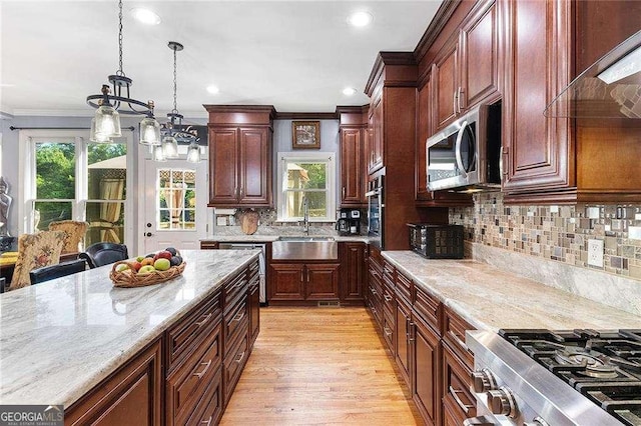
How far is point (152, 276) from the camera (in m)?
1.59
